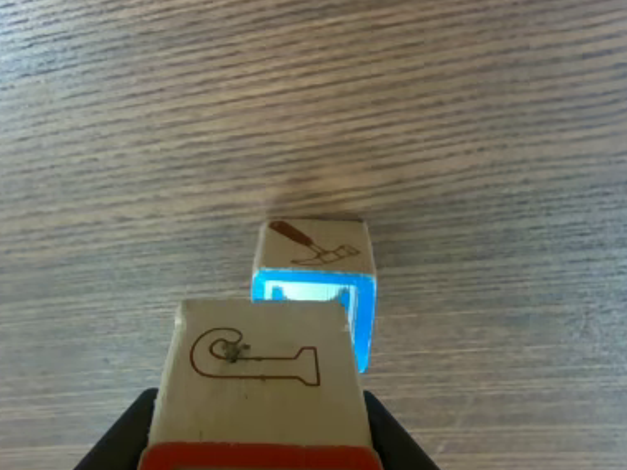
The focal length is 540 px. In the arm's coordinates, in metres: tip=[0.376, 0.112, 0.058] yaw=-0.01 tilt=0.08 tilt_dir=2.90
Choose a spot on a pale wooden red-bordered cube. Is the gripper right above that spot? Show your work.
Pale wooden red-bordered cube: pixel (259, 366)
Going straight down, the gripper lands at: (272, 304)
Offset right in the picture ≈ 0.001 m
Offset up in the picture ≈ 0.017 m (measured parallel to the ground, though from here the point appears below the landing spot)
Picture right, in the arm's axes = (cos(yaw), sin(yaw)) = (cos(-0.01), sin(-0.01)) = (1.000, -0.010)
Picture up, in the arm's axes = (-sin(yaw), cos(yaw)) = (0.010, 1.000)
Move = offset right × picture right + offset up × picture up = 0.001 × (1.000, -0.010) + 0.017 × (0.010, 1.000) = (0.001, 0.017) m
New position = tip + move = (0.376, 0.112) + (0.001, 0.017) = (0.377, 0.129) m
Length of the move = √(0.001² + 0.017²) = 0.017 m
Lined up (within 0.02 m)? 0.017 < 0.02, so yes
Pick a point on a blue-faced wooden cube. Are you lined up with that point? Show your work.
Blue-faced wooden cube: pixel (317, 284)
Going straight down, the gripper lands at: (272, 304)
Offset right in the picture ≈ 0.011 m
Offset up in the picture ≈ 0.005 m
Picture right, in the arm's axes = (cos(yaw), sin(yaw)) = (cos(-0.01), sin(-0.01)) = (1.000, -0.010)
Picture up, in the arm's axes = (-sin(yaw), cos(yaw)) = (0.010, 1.000)
Move = offset right × picture right + offset up × picture up = 0.011 × (1.000, -0.010) + 0.005 × (0.010, 1.000) = (0.011, 0.005) m
New position = tip + move = (0.376, 0.112) + (0.011, 0.005) = (0.387, 0.117) m
Length of the move = √(0.011² + 0.005²) = 0.012 m
Lined up (within 0.02 m)? 0.012 < 0.02, so yes
